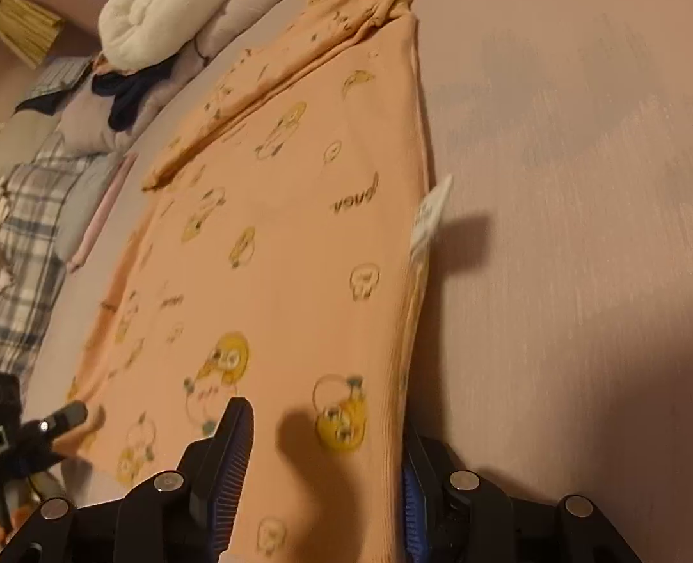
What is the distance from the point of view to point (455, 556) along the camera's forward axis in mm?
60

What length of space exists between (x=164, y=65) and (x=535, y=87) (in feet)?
2.55

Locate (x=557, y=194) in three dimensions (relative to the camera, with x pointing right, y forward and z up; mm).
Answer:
(57, 94, 24)

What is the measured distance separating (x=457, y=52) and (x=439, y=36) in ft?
0.08

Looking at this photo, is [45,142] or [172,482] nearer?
[172,482]

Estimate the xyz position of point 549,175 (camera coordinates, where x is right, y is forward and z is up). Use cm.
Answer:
(5.6, 9.7, 3.0)

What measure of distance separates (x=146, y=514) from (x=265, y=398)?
0.07 m

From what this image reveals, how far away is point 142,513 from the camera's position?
2.27 inches

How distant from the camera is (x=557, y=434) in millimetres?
74

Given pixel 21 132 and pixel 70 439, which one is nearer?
pixel 70 439

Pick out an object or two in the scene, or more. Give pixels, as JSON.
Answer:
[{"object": "white care label", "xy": [432, 214]}, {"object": "garment", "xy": [290, 227]}]

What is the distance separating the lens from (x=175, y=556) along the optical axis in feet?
0.18

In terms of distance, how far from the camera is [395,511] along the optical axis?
0.08 meters

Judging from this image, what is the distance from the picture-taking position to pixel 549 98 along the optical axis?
10.3cm

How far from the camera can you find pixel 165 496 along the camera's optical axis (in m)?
0.06

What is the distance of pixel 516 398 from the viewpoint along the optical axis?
0.08 m

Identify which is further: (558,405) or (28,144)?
(28,144)

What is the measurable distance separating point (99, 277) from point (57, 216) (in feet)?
1.79
